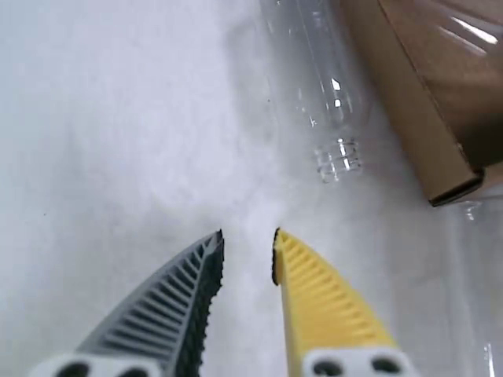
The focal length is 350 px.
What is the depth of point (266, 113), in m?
0.20
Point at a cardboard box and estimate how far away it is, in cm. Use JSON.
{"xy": [441, 90], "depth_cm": 18.1}
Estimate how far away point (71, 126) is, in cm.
22.3
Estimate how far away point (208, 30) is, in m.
0.22
